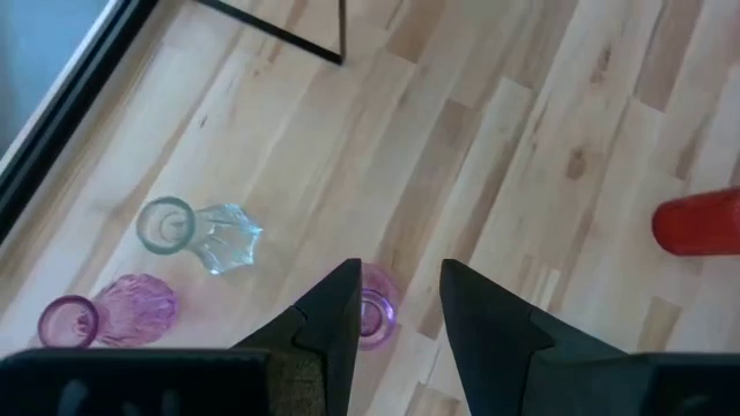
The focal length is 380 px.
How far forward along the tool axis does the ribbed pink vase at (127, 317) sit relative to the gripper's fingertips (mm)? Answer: 139
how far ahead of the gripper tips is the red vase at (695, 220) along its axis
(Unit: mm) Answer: 217
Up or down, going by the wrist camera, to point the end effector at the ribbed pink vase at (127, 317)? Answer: down
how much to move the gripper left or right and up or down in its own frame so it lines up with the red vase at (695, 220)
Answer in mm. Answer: right 282; down 67
